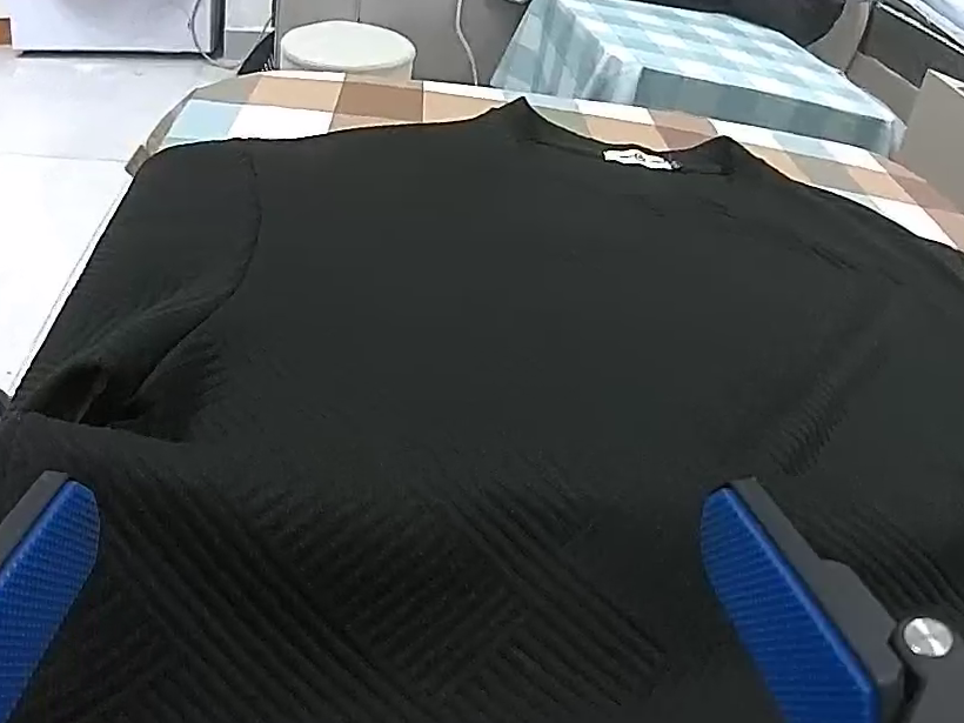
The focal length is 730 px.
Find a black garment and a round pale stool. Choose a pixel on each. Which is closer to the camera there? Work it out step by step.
Black garment: pixel (401, 685), depth ≈ 20.7 cm
Round pale stool: pixel (355, 49), depth ≈ 159.0 cm
Compare the depths: 20.7 < 159.0
Answer: black garment
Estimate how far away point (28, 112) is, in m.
1.689
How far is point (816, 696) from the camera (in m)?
0.071
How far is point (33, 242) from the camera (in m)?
1.252
